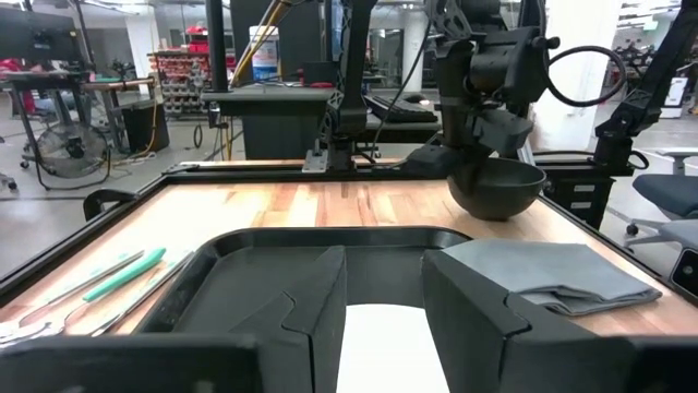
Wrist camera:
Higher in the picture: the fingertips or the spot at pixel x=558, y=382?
In the picture, the fingertips appear higher than the spot at pixel x=558, y=382.

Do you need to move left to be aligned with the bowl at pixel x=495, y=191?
No

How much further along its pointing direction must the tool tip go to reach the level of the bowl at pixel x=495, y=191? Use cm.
That'd be 37.4 centimeters.

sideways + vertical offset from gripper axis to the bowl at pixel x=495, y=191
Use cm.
It's 19.0 centimeters to the right and 10.3 centimeters down.

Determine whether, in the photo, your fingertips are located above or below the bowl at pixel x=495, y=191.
In the photo, the fingertips are below the bowl at pixel x=495, y=191.

